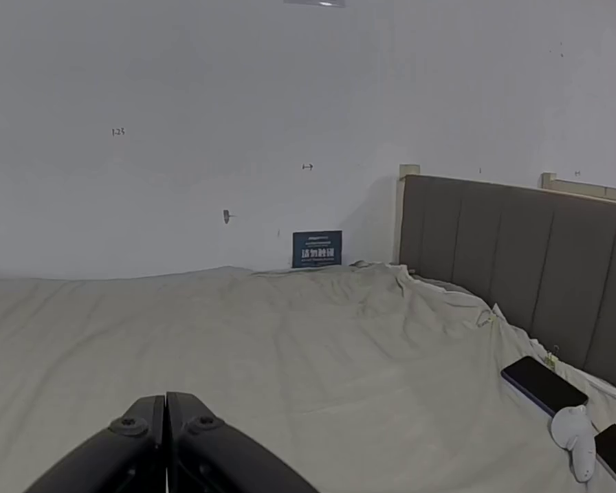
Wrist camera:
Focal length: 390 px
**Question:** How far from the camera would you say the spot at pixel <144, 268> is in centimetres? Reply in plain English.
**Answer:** Its depth is about 117.7 cm.

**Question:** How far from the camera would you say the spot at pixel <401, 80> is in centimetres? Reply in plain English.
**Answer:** Its depth is about 131.9 cm.

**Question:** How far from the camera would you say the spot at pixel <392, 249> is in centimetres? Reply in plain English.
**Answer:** Its depth is about 143.0 cm.

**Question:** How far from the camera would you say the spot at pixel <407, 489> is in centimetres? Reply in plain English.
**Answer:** Its depth is about 41.0 cm.

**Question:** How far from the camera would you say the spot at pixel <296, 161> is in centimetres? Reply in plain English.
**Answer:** Its depth is about 126.1 cm.

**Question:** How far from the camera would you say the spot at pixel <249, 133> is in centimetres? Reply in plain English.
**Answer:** Its depth is about 119.6 cm.

